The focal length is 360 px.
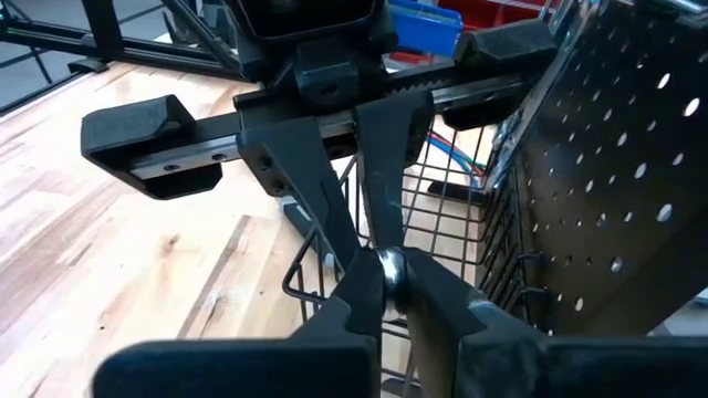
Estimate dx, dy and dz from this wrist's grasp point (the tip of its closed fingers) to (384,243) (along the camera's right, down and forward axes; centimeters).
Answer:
(0.0, -0.3, 2.1)

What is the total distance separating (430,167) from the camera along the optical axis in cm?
50.5

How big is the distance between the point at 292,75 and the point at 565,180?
0.187m

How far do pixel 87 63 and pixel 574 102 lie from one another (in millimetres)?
724

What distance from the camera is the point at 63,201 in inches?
14.61

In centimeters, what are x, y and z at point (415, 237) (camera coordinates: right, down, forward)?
(6.7, 4.0, 39.8)

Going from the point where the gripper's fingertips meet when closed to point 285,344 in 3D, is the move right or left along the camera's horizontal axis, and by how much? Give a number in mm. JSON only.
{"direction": "left", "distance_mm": 17}

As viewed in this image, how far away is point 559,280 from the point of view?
0.202 m

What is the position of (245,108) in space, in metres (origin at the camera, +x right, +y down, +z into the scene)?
(-0.044, -0.037, 0.144)

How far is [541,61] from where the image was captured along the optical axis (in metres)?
0.152

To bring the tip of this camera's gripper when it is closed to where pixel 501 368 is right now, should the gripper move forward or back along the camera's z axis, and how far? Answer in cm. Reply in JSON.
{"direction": "back", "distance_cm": 6.5}

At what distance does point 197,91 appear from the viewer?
0.596m

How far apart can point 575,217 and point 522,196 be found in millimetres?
103

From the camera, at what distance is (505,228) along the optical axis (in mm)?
318

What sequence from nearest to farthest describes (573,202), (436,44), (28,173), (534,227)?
1. (573,202)
2. (534,227)
3. (28,173)
4. (436,44)

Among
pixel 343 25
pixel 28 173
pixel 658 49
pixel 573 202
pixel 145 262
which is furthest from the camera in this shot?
pixel 28 173

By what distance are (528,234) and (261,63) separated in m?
0.222

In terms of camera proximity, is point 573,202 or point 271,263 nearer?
point 573,202

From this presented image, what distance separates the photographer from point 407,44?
8.093 feet

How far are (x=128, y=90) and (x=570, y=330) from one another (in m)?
0.657

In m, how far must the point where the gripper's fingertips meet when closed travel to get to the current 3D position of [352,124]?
0.070

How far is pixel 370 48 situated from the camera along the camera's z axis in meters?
0.145

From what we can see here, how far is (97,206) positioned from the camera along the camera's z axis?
0.372 m

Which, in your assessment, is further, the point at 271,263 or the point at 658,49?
the point at 271,263

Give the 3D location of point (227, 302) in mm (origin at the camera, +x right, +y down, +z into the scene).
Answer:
(-110, 88, 308)

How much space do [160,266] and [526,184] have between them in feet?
1.089

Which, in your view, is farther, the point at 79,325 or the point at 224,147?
the point at 79,325
